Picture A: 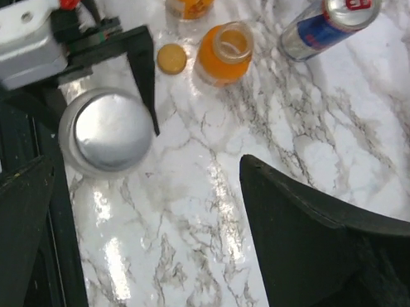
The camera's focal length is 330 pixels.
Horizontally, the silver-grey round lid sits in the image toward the left.
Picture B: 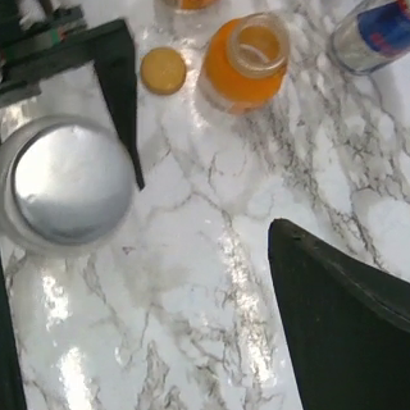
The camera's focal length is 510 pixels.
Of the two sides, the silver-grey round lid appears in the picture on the left.
